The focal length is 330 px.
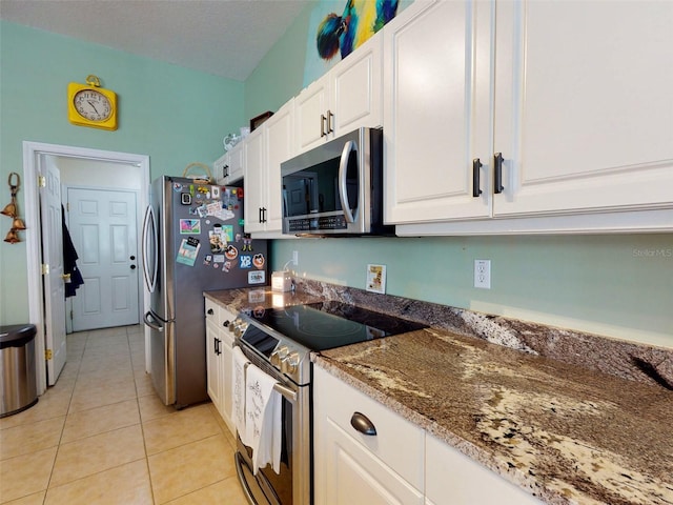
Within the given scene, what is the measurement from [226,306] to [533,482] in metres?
1.73

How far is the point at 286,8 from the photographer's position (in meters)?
2.40

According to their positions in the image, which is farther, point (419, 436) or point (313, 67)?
point (313, 67)

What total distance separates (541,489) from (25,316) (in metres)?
3.55

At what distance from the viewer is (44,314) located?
274cm

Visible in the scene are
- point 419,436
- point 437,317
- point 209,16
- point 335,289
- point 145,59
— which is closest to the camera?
point 419,436

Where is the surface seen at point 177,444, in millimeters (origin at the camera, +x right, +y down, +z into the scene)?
(-995, 1199, 2041)

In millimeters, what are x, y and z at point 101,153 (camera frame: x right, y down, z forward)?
(-2044, -864, 2842)

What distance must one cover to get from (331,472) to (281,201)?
1.32 meters

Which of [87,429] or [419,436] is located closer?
[419,436]

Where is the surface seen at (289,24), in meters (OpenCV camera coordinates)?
(-0.37, -1.78, 2.56)

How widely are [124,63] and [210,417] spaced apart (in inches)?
121

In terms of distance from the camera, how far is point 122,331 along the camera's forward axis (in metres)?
4.50

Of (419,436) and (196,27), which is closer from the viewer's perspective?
(419,436)

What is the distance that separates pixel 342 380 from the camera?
992mm

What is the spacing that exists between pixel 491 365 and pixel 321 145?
1.08 metres

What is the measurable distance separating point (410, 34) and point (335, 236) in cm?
92

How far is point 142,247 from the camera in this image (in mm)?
2605

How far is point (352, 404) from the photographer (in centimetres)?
95

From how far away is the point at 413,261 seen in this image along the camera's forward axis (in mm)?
1543

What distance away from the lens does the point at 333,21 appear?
82.6 inches

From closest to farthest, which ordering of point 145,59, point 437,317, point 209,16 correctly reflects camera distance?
point 437,317 < point 209,16 < point 145,59

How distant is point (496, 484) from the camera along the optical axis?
601 millimetres
